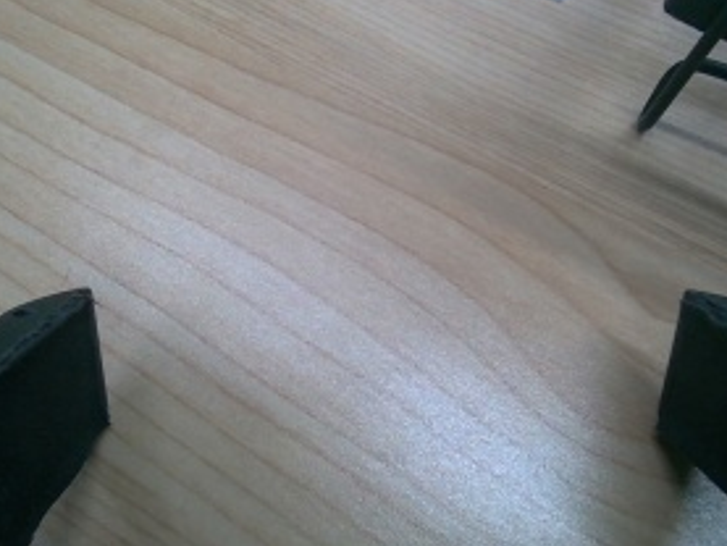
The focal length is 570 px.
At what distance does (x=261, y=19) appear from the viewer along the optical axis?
5.44 inches

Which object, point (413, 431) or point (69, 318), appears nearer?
point (69, 318)

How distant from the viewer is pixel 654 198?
12.0cm

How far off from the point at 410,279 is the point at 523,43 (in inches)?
2.73

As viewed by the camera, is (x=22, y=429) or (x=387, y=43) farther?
(x=387, y=43)

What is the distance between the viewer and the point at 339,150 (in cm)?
12.2

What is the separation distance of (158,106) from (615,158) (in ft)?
0.327

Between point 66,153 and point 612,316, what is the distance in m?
0.115

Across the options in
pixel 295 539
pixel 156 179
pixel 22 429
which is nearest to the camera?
pixel 22 429

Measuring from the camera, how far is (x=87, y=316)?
0.247 feet

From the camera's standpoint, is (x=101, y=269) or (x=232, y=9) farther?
(x=232, y=9)

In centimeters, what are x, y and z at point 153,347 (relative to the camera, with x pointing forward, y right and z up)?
(10.1, -3.8, -1.3)

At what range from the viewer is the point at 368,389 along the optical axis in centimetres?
10.0

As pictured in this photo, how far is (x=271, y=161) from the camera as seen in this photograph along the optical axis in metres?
0.120

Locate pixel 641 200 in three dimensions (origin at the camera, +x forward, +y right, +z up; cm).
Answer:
(12.0, 5.7, 1.5)

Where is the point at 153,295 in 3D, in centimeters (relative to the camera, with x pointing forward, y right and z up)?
(10.5, -3.9, -0.4)

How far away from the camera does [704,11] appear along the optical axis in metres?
0.100

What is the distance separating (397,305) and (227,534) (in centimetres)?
4.8

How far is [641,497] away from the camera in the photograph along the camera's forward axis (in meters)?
0.094

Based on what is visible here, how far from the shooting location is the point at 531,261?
11.2cm

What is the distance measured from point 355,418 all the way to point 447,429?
0.016 m

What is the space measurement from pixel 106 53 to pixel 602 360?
0.126m

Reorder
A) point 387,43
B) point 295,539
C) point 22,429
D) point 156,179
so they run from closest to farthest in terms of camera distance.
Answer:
point 22,429, point 295,539, point 156,179, point 387,43
